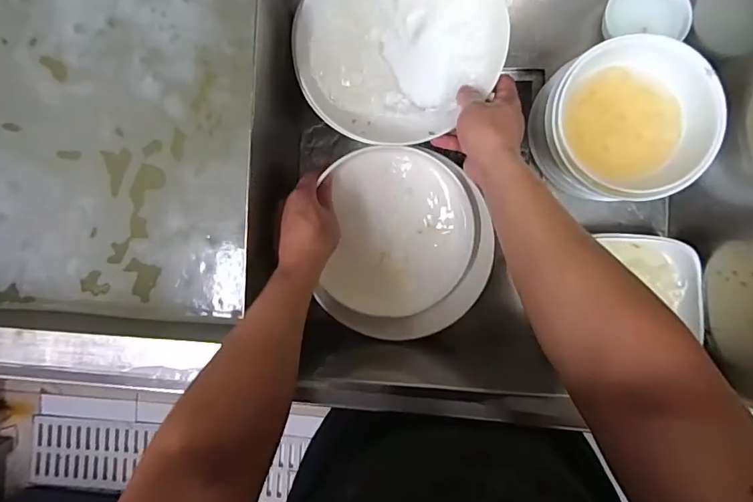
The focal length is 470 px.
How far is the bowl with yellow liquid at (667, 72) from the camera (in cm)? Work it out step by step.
Opposite edges: (545, 118), (727, 118)
True size ≈ 21.7 cm
Apparent size = 727 − 545 = 182 px
Distance from the camera = focal length × true size ÷ apparent size = 470 × 21.7 ÷ 182 = 56.0 cm
